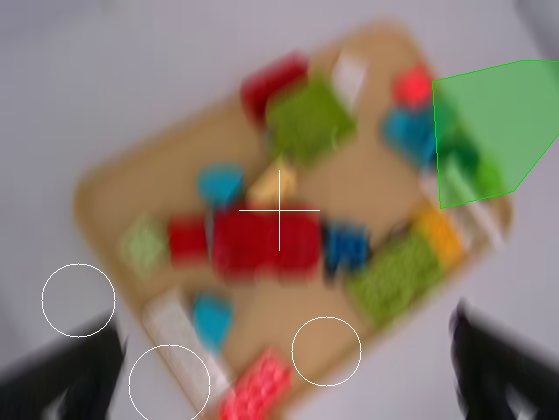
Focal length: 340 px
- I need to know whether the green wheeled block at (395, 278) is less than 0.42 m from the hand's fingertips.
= yes
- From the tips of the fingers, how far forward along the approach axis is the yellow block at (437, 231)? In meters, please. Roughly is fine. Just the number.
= 0.23
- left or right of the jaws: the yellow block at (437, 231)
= right
